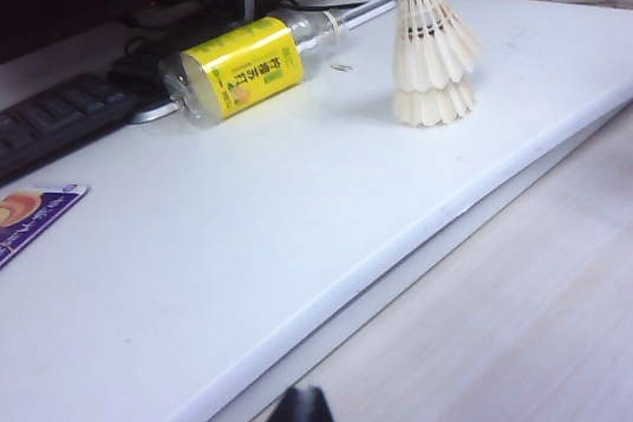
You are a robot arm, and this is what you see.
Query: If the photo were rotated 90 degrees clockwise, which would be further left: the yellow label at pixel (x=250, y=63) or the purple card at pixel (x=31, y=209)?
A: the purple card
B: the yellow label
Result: A: the purple card
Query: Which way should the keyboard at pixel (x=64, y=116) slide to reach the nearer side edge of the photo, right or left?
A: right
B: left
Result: B: left
